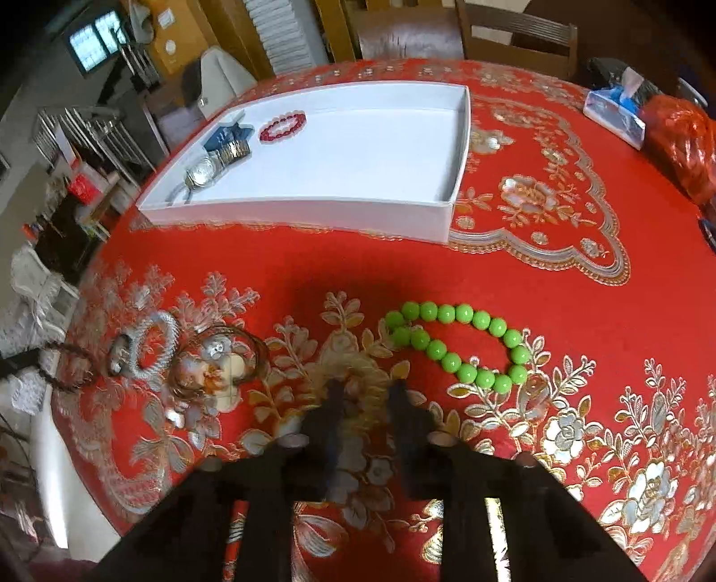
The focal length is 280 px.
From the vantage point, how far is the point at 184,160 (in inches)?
10.47

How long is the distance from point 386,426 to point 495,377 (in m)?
0.06

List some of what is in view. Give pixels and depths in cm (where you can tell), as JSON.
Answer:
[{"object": "tissue pack", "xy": [615, 109]}, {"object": "green bead bracelet", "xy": [456, 342]}, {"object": "watch", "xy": [206, 172], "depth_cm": 23.7}, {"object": "white tray", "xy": [456, 148]}, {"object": "orange bag", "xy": [682, 139]}, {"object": "pale yellow bracelet", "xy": [358, 384]}]

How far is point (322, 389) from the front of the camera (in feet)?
0.45

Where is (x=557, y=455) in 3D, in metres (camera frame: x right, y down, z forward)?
(0.097, 0.068, 0.098)

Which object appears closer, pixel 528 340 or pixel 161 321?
pixel 528 340

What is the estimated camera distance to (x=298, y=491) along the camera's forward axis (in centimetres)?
6.5

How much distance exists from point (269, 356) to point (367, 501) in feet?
0.31

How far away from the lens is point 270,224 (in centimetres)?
19.6

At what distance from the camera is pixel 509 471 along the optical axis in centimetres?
6.4

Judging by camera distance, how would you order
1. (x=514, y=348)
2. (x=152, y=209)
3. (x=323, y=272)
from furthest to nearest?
1. (x=152, y=209)
2. (x=323, y=272)
3. (x=514, y=348)

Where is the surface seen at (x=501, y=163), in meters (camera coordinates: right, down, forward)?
(0.118, -0.130, 0.183)

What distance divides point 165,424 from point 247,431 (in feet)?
0.24

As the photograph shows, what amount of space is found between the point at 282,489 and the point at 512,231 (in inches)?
7.17

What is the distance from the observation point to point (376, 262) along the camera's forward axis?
0.16 m

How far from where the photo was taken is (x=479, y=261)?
15.0cm

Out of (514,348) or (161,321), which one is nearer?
(514,348)

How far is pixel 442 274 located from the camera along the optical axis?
15.1 centimetres
